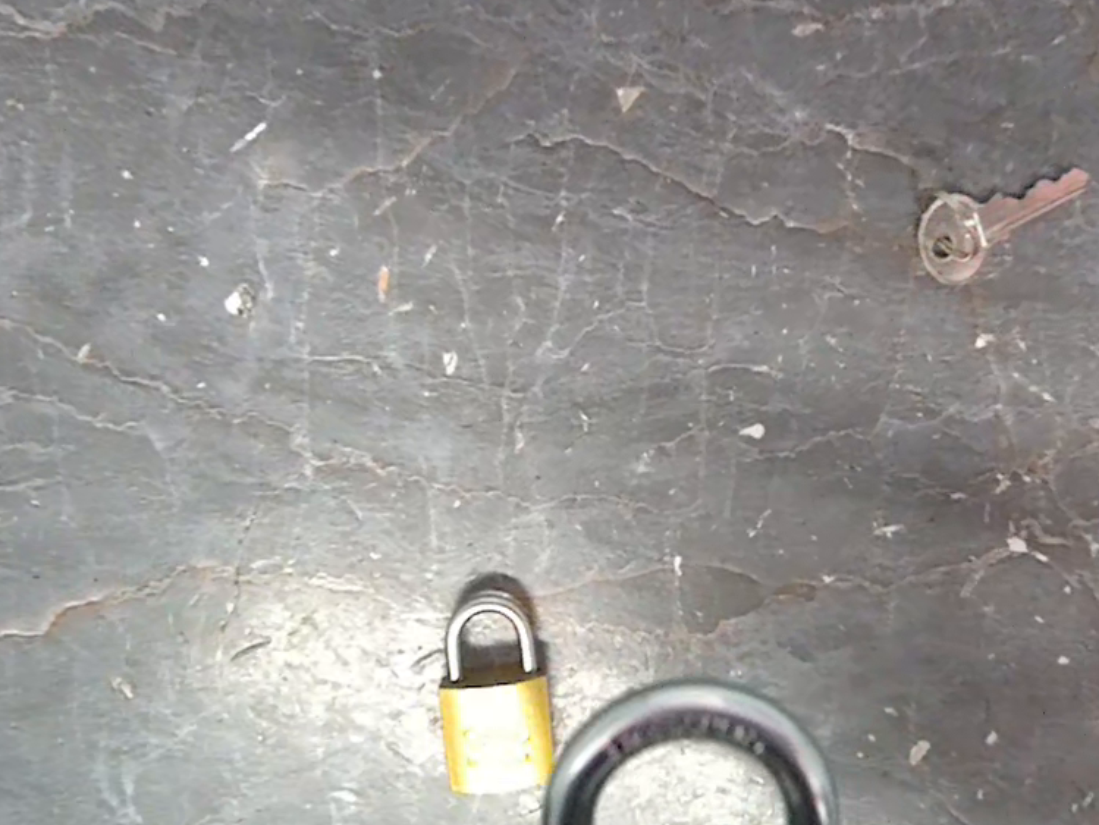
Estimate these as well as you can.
To be centred horizontally in the shot, must the key at (966,222) move to the right or to the left?
left

If the key at (966,222) had to go to where the smaller brass padlock at (496,705) is, what would the move be in the camera's left/right, up/down and forward/back directions? I need it in mm.
107 millimeters left, 103 millimeters down, 2 millimeters back

is the smaller brass padlock at (496,705) less than 61 millimeters across
True or false?
true

